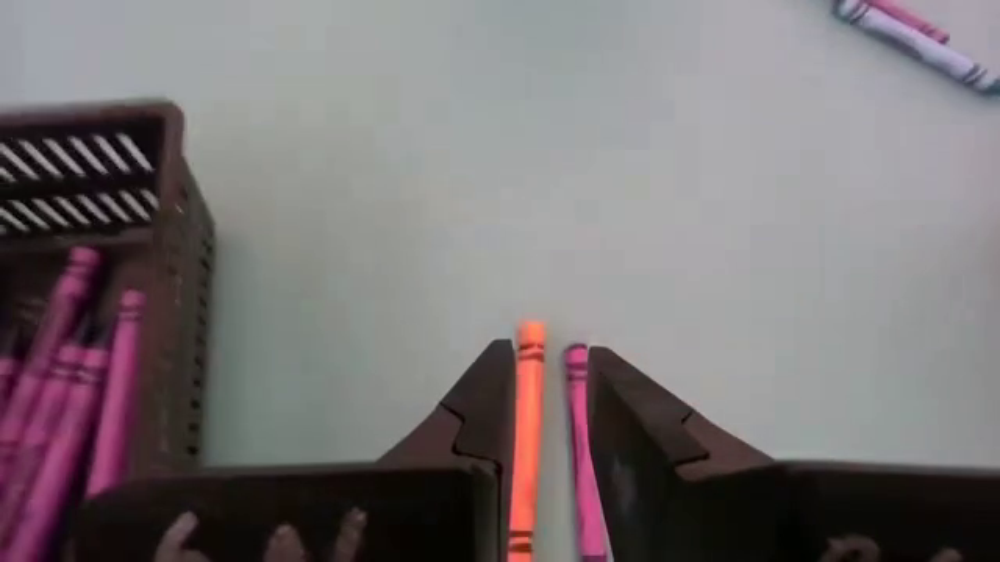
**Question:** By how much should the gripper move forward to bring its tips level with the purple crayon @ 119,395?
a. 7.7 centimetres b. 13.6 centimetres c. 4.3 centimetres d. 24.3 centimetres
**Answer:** c

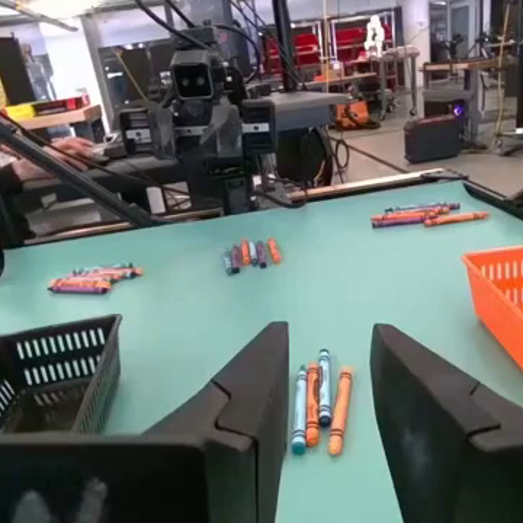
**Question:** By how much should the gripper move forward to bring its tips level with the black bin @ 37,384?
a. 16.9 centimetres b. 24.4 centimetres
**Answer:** b

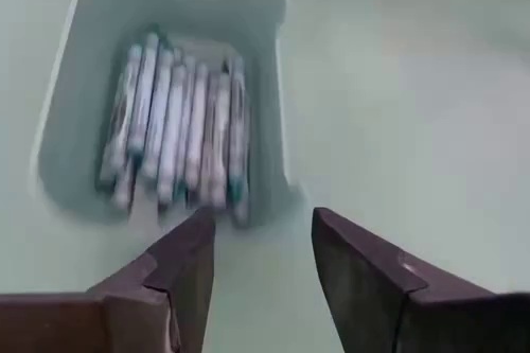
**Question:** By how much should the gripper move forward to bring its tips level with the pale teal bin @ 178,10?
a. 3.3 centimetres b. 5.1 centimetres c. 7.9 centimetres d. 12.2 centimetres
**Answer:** d

